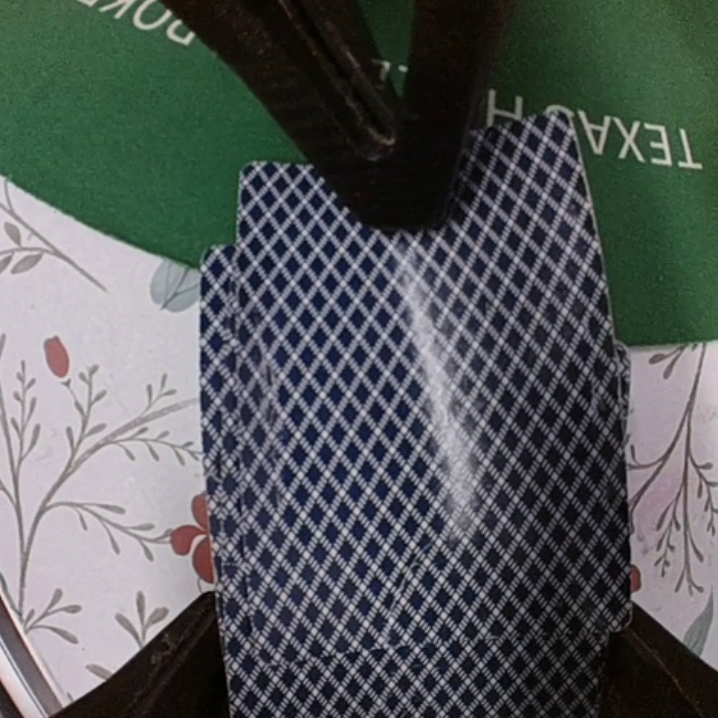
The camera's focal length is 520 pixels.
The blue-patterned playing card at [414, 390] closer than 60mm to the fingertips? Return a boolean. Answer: True
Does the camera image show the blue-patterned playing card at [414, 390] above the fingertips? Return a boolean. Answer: True
